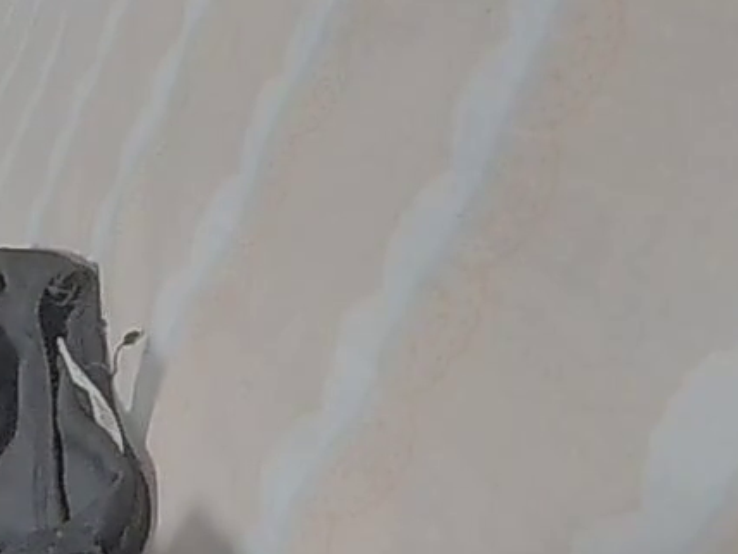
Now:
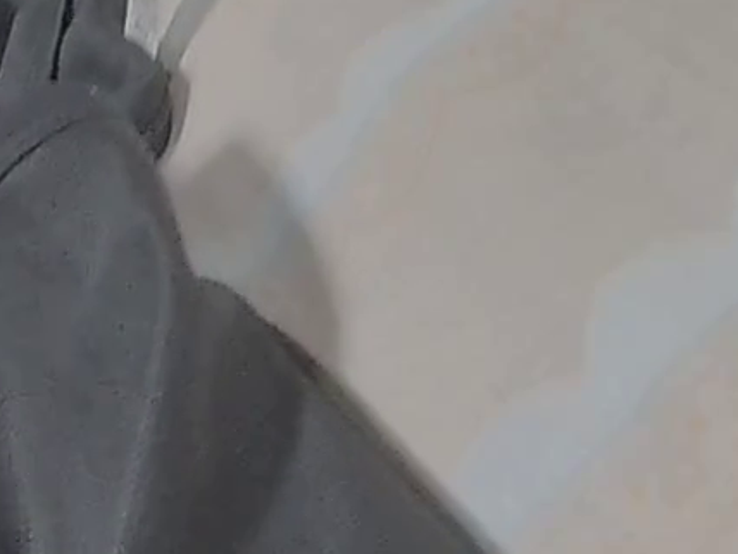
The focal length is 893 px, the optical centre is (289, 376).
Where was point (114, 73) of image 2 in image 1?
[96, 456]
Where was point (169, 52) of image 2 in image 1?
[134, 435]
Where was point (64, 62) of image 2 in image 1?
[62, 431]
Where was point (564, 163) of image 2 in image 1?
out of view
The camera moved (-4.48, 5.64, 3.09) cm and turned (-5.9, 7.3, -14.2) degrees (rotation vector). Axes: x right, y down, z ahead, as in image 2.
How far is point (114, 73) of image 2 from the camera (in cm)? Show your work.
In image 1: (96, 456)
Lens distortion: too large to triangulate
Depth ≈ 22.0 cm
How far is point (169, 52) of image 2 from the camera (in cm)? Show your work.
In image 1: (134, 435)
Lens distortion: too large to triangulate
Depth ≈ 21.7 cm
